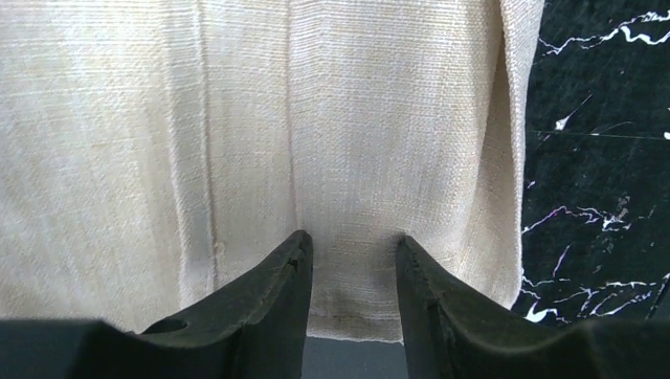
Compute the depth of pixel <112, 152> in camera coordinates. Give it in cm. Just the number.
12.5
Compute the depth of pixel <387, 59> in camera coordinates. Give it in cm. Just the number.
12.4
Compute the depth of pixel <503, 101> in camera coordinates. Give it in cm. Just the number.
13.5
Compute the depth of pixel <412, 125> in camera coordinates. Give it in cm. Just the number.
13.3
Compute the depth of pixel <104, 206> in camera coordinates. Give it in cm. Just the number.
13.0
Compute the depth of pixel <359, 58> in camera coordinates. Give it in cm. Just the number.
12.4
